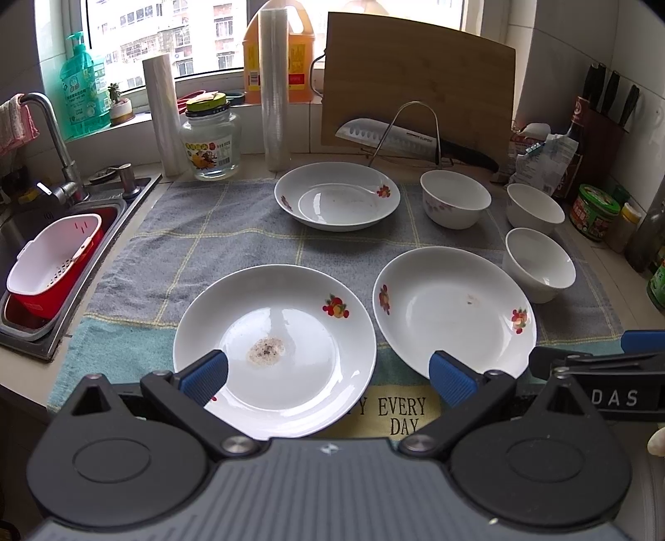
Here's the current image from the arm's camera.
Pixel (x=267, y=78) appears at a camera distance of 0.416m.
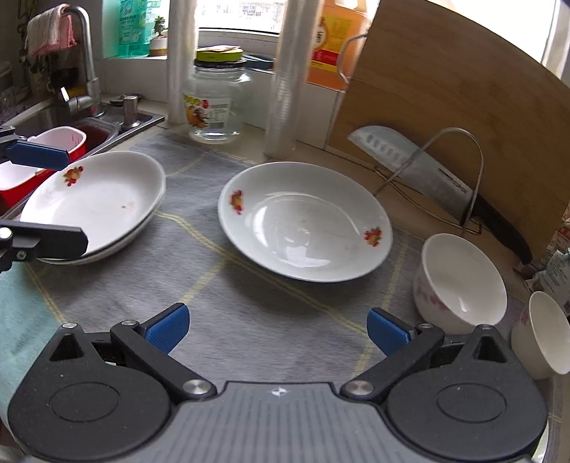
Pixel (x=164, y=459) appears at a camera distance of 0.029m.
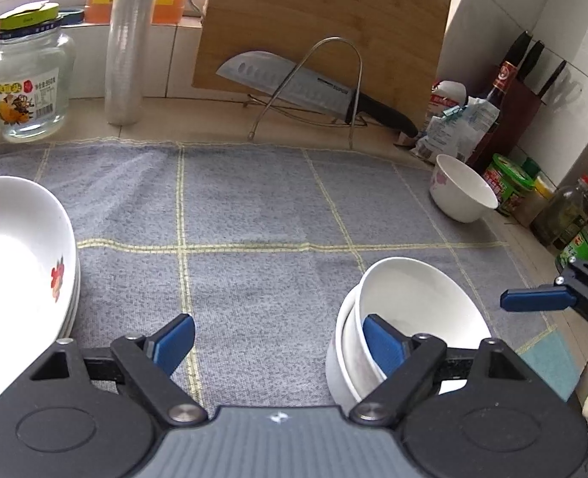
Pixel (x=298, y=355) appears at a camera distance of 0.204m.
